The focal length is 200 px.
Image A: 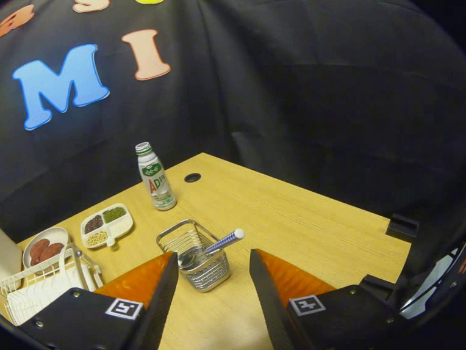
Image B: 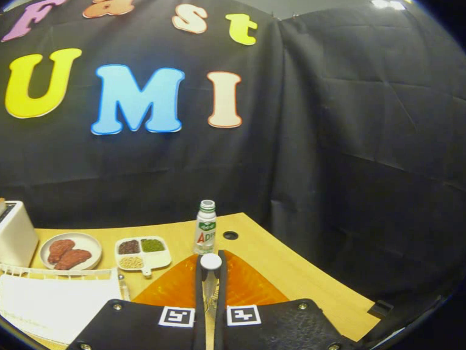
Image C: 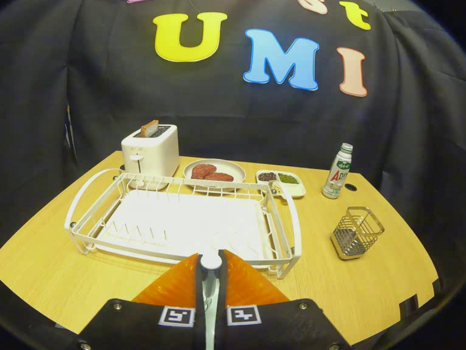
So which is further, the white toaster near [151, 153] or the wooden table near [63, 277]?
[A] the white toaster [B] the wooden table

[A] the white toaster

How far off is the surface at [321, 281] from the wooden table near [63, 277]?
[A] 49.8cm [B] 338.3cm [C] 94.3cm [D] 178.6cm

[A] 49.8cm

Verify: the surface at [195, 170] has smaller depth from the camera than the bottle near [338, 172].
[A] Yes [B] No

[B] No

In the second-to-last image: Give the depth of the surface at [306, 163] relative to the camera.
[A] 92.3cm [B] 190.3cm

[A] 92.3cm

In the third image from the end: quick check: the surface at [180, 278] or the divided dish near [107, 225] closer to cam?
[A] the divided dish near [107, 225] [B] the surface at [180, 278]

[B] the surface at [180, 278]

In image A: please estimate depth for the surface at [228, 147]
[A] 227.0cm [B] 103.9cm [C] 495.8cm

[B] 103.9cm

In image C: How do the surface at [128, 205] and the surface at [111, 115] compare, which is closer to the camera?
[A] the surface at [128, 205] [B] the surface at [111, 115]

[A] the surface at [128, 205]

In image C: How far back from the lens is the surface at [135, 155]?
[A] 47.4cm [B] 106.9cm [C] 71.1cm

[A] 47.4cm

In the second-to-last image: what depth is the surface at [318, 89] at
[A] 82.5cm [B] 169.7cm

[A] 82.5cm

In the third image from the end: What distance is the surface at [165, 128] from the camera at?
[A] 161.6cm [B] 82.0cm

[B] 82.0cm

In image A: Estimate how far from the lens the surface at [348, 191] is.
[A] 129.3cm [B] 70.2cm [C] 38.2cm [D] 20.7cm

[B] 70.2cm

